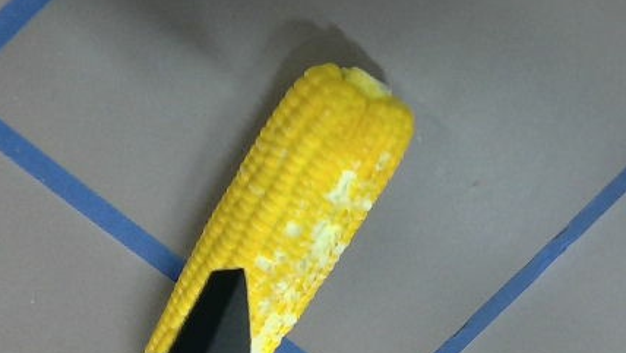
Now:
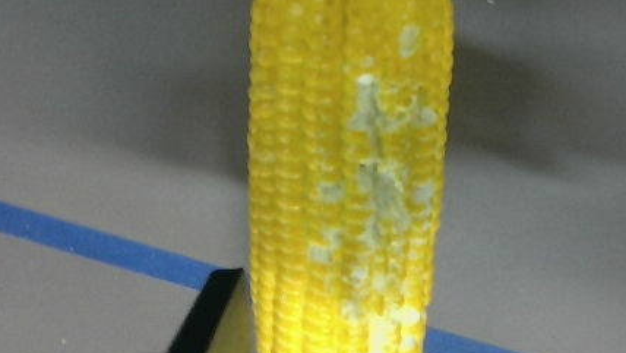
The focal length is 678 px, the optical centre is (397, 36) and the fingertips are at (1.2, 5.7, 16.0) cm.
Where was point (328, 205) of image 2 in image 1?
[286, 237]
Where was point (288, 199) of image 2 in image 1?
[259, 222]
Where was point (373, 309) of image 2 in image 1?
[277, 309]
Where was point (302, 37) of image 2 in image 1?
[323, 133]
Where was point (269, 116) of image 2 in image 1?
[274, 167]
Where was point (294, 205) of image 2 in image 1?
[261, 228]
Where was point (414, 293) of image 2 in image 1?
[300, 307]
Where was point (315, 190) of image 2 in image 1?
[282, 225]
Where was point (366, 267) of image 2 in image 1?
[288, 282]
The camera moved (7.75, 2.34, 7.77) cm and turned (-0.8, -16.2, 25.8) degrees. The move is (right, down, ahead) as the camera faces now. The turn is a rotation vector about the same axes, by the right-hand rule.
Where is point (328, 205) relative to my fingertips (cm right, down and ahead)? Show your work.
Same point in image 1: (286, 237)
Lens distortion: small
With the camera's turn undone = (286, 237) rotated by (0.8, 16.2, -25.8) degrees = (570, 215)
Disparity in x = 570 − 328 = 242 px
Pixels from centre = 570 − 397 = 173 px
Depth = (focal length × move right − pixels from centre × move ahead) / disparity = (678 × 7.75 − 173 × 7.77) / 242 = (5254.5 − 1344.21) / 242 = 3910.29 / 242 = 16.2 cm
Right of the camera = (x − centre x) × depth / focal length = (328 − 397) × 16.2 / 678 = -1.6 cm
Down from the camera = (y − centre y) × depth / focal length = (205 − 36) × 16.2 / 678 = 4.0 cm
Offset = (right, down, depth) − fingertips = (-1.6, 4.0, 16.2) − (1.2, 5.7, 16.0) = (-2.8, -1.7, 0.2) cm
Between the fingers? maybe
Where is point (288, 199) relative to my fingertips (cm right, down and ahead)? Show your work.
Same point in image 1: (259, 222)
Lens distortion: small
With the camera's turn undone = (259, 222) rotated by (0.8, 16.2, -25.8) degrees = (539, 211)
Disparity in x = 539 − 288 = 251 px
Pixels from centre = 539 − 397 = 142 px
Depth = (focal length × move right − pixels from centre × move ahead) / disparity = (678 × 7.75 − 142 × 7.77) / 251 = (5254.5 − 1103.34) / 251 = 4151.16 / 251 = 16.5 cm
Right of the camera = (x − centre x) × depth / focal length = (288 − 397) × 16.5 / 678 = -2.7 cm
Down from the camera = (y − centre y) × depth / focal length = (199 − 36) × 16.5 / 678 = 4.0 cm
Offset = (right, down, depth) − fingertips = (-2.7, 4.0, 16.5) − (1.2, 5.7, 16.0) = (-3.9, -1.7, 0.5) cm
Between the fingers? maybe
